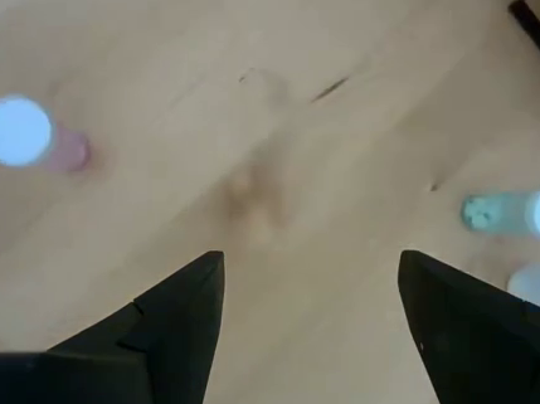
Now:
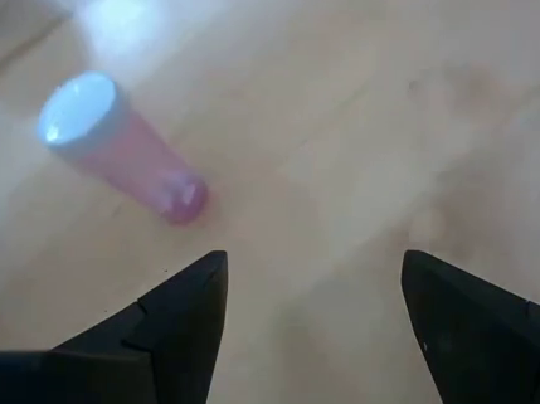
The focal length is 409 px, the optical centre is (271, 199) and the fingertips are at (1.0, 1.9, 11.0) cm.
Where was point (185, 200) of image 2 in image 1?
[77, 161]
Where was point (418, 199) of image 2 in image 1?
[239, 162]
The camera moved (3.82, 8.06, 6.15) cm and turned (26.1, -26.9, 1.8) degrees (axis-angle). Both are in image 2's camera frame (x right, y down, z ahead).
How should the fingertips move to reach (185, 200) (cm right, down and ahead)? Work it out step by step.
In image 1: (77, 161)
Lens distortion: small
Corrected for the turn = (77, 161) rotated by (-26.1, 26.9, -1.8) degrees = (282, 355)
Disparity in y = 355 - 200 = 155 px
Pixels from centre = 355 - 199 = 156 px
Depth = (focal length * move down - pixels from centre * move ahead) / disparity = (409 * 8.06 - 156 * 6.15) / 155 = (3296.54 - 959.4) / 155 = 2337.14 / 155 = 15.1 cm
Right of the camera = (x - centre x) * depth / focal length = (185 - 271) * 15.1 / 409 = -3.2 cm
Down from the camera = (y - centre y) * depth / focal length = (200 - 199) * 15.1 / 409 = 0.0 cm
From the fingertips = (right, down, depth) - fingertips = (-3.2, 0.0, 15.1) - (1.0, 1.9, 11.0) = (-4.2, -1.9, 4.1) cm
Would closing now pinch that exact spot? no
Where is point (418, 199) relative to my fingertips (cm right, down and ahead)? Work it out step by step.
In image 1: (239, 162)
Lens distortion: small
Corrected for the turn = (239, 162) rotated by (-26.1, 26.9, -1.8) degrees = (451, 362)
Disparity in y = 362 - 199 = 163 px
Pixels from centre = 362 - 199 = 163 px
Depth = (focal length * move down - pixels from centre * move ahead) / disparity = (409 * 8.06 - 163 * 6.15) / 163 = (3296.54 - 1002.45) / 163 = 2294.09 / 163 = 14.1 cm
Right of the camera = (x - centre x) * depth / focal length = (418 - 271) * 14.1 / 409 = 5.1 cm
Down from the camera = (y - centre y) * depth / focal length = (199 - 199) * 14.1 / 409 = 0.0 cm
From the fingertips = (right, down, depth) - fingertips = (5.1, 0.0, 14.1) - (1.0, 1.9, 11.0) = (4.1, -1.9, 3.1) cm
Would closing now pinch that exact spot? no
